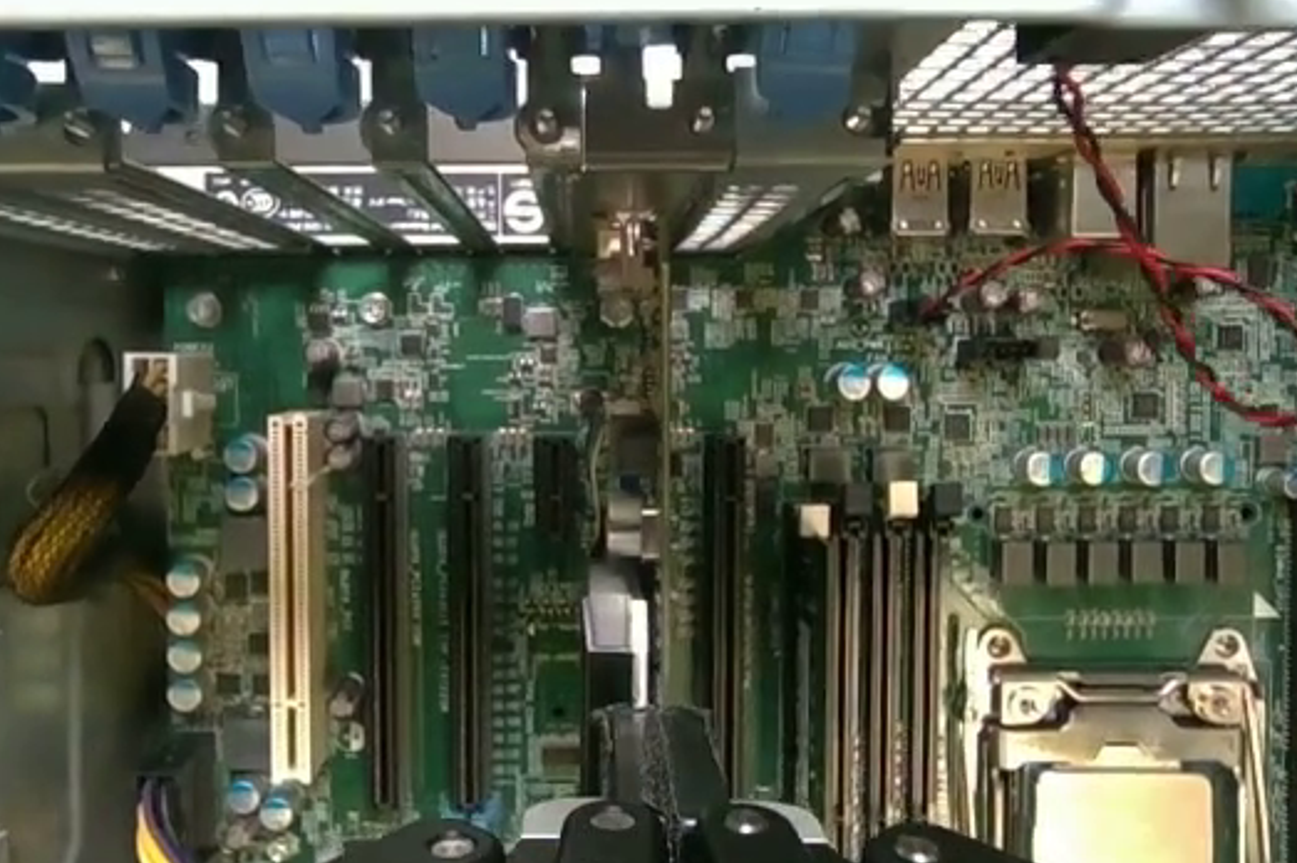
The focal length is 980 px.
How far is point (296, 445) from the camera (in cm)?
22.5
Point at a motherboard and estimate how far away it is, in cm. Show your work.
Pixel: (958, 561)
Endpoints: (171, 532), (1290, 594)
Apparent size = sqrt((1290 - 171)^2 + (594 - 532)^2) = 1121 px
True size ≈ 27.5 cm
Depth = focal length * true size / apparent size = 980 * 27.5 / 1121 = 24.0 cm
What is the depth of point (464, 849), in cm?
9.1
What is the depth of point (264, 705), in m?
0.24
